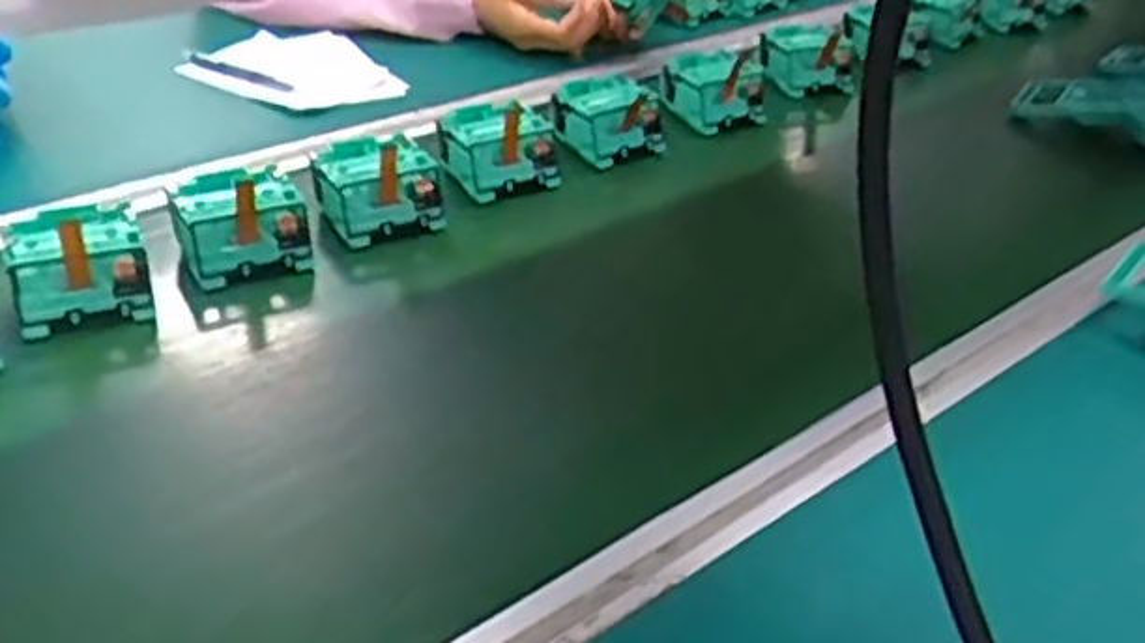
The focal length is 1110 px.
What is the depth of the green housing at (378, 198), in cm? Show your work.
Endpoints: (317, 202), (441, 173)
Physical size ≈ 8.7 cm
Apparent size = √((441 − 317)² + (202 − 173)²) = 127 px
Distance = focal length × physical size ÷ apparent size = 1110 × 8.7 ÷ 127 = 76.0 cm
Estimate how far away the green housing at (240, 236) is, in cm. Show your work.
Endpoints: (175, 236), (307, 211)
Physical size ≈ 8.5 cm
Apparent size = √((307 − 175)² + (236 − 211)²) = 134 px
Distance = focal length × physical size ÷ apparent size = 1110 × 8.5 ÷ 134 = 70.4 cm
